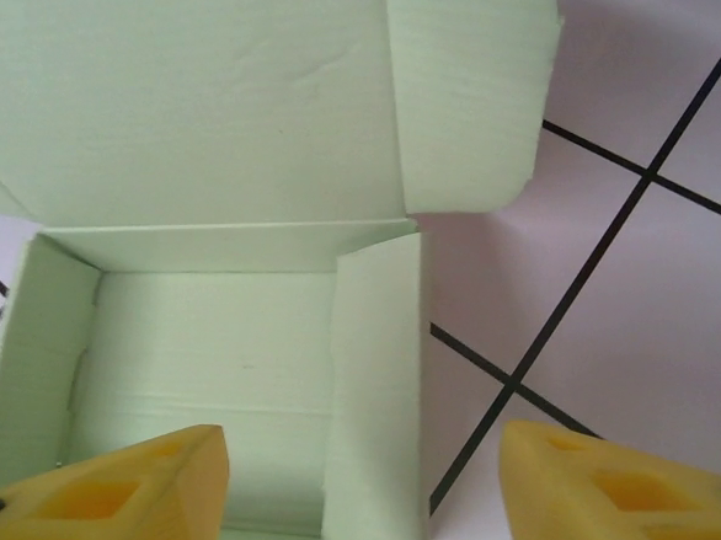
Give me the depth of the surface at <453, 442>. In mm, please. 175
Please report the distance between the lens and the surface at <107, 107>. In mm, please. 133
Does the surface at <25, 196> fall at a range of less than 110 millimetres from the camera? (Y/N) N.
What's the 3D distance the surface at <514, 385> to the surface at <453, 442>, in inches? 1.2
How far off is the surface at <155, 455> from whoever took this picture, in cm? 7.6
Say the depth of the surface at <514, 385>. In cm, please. 17.7
